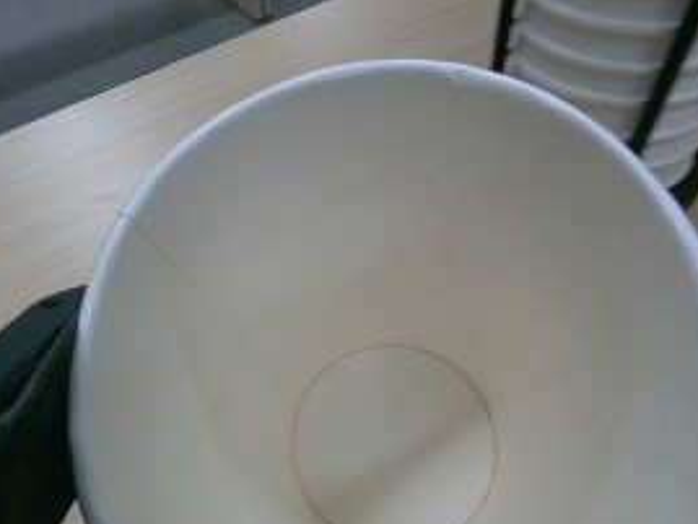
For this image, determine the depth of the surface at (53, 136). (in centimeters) I'd say 32.9 centimeters.
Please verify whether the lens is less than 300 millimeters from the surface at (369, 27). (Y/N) N
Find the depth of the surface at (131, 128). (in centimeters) About 32.9 centimeters from the camera.
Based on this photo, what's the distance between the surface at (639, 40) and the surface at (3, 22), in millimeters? Straight line: 2110 millimeters.
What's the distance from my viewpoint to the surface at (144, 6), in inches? Roughly 70.3 inches from the viewpoint.
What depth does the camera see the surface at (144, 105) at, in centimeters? The surface at (144, 105) sits about 34.4 centimeters away.
